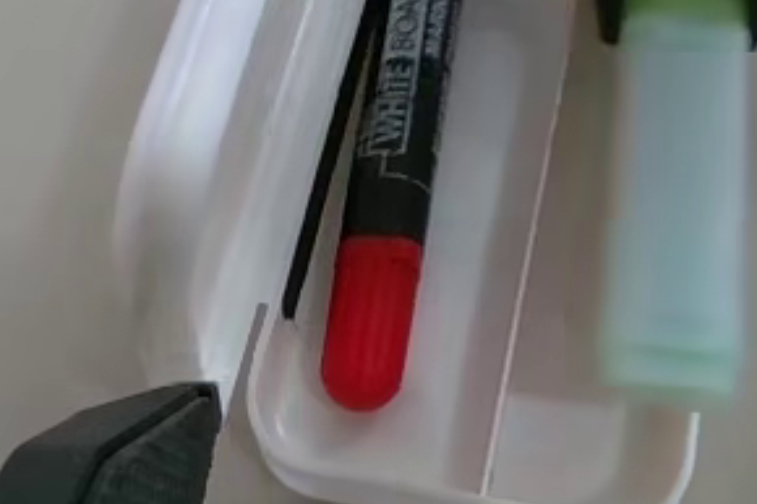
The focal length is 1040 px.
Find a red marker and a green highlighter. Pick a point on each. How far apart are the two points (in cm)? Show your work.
Red marker: at (395, 150), depth ≈ 21.4 cm
Green highlighter: at (679, 50), depth ≈ 20.9 cm
Gap in the image plane ≈ 6.1 cm
Depth gap = 21.4 − 20.9 = 0.5 cm
Total distance = √(gap in the image plane² + depth gap²) = √(6.1² + 0.5²) = 6.1 cm
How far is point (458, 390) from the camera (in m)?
0.21
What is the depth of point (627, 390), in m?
0.20
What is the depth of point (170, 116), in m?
0.12
